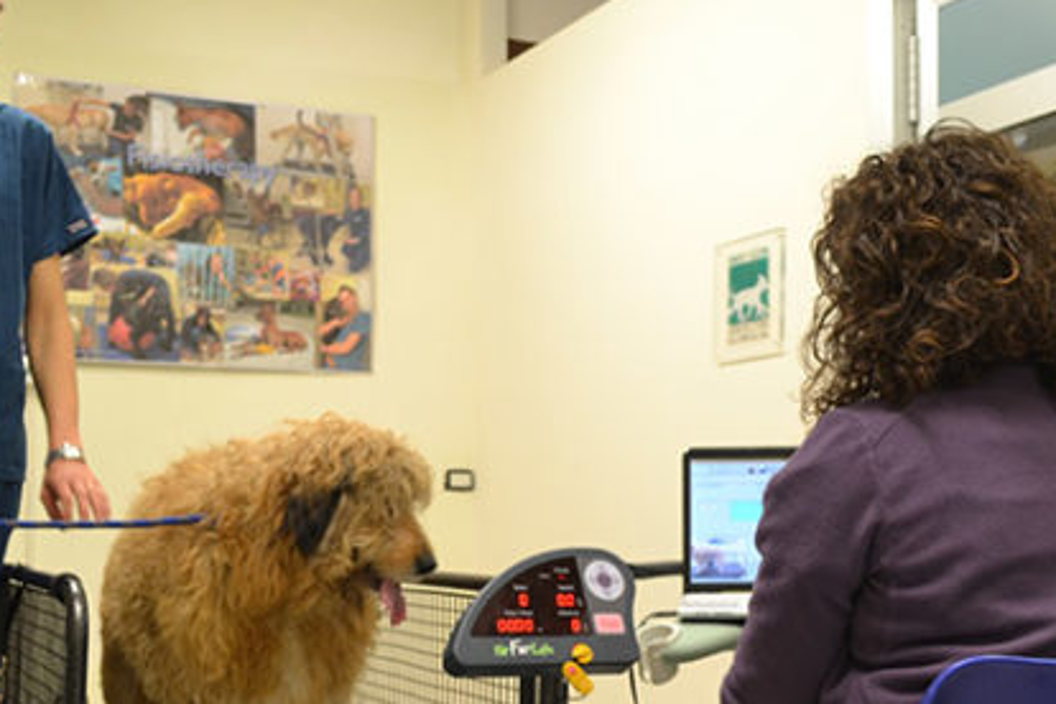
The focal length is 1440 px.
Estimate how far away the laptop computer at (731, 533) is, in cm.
268.9
